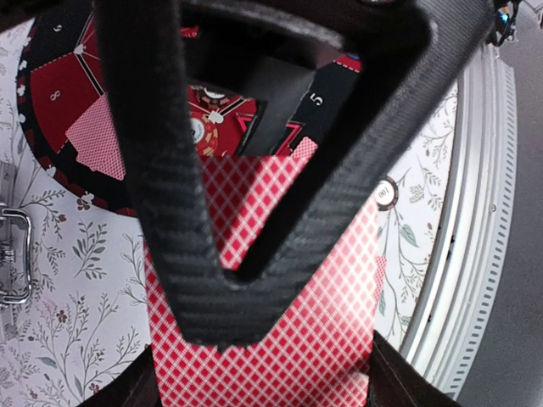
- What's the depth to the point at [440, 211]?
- around 30.3 centimetres
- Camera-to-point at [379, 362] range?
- around 7.0 centimetres
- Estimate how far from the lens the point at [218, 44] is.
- around 8.7 centimetres
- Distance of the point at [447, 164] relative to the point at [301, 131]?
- around 19.2 centimetres
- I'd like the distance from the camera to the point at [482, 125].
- around 32.6 centimetres
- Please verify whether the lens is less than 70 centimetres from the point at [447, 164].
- yes
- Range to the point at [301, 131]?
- around 28.7 centimetres
